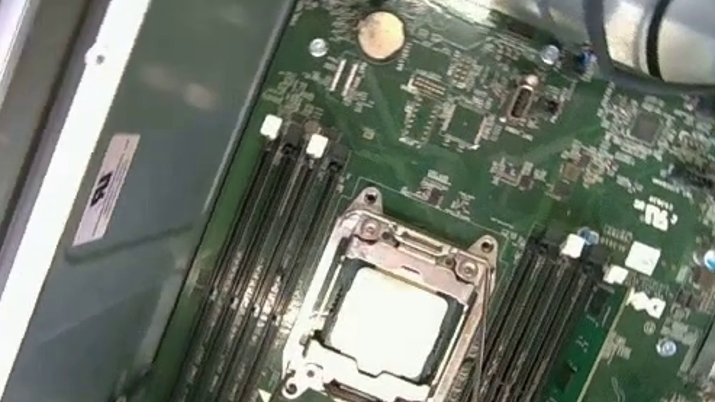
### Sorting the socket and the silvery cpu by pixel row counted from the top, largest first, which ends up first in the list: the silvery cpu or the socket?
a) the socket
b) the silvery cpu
b

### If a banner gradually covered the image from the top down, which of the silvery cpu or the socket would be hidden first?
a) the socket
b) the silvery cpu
a

